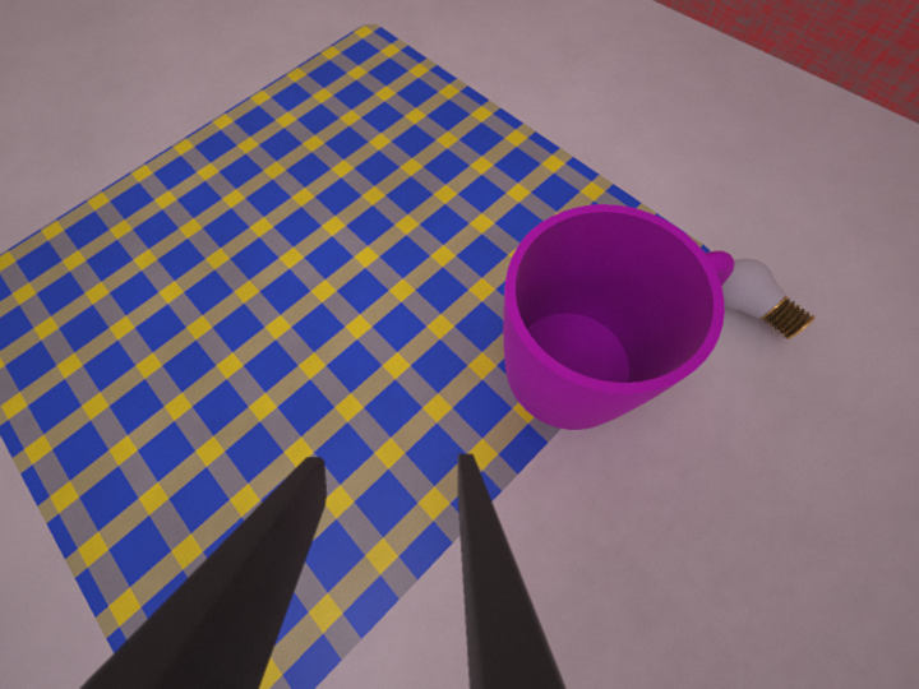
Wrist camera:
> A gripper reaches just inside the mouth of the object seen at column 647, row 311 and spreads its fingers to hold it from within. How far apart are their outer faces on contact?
2.7 inches
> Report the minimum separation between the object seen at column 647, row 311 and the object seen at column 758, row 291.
1.1 inches
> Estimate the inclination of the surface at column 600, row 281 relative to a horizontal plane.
87 degrees
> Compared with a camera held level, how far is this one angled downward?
68 degrees
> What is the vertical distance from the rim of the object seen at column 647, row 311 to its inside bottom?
3.2 inches
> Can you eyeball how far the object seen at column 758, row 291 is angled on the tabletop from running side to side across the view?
49 degrees
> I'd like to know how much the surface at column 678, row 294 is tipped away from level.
89 degrees
